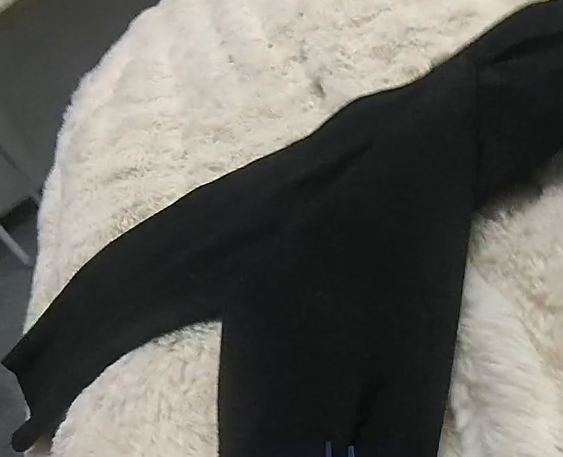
Locate the black garment with one point. (Use "absent" if it's out of view.) 355,227
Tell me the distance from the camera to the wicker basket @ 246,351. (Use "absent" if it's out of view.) absent
What's the distance from my viewpoint to the surface at 143,106? 419 millimetres.
